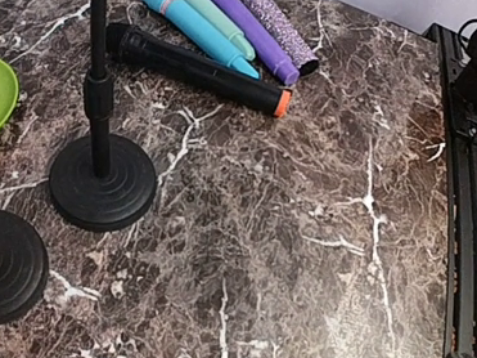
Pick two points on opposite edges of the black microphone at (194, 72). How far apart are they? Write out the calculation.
Real span ≈ 3.7 cm
Edge pixels: (190, 84), (202, 55)
Apparent span = sqrt((202 - 190)^2 + (84 - 55)^2) = 31 px
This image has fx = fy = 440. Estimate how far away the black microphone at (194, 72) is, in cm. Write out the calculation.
Depth = focal length * real span / apparent span = 440 * 3.7 / 31 = 52.5 cm
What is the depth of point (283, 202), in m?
0.466
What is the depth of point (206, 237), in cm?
42.1
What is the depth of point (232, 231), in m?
0.432
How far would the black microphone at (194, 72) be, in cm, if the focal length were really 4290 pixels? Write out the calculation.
Depth = focal length * real span / apparent span = 4290 * 3.7 / 31 = 512.0 cm
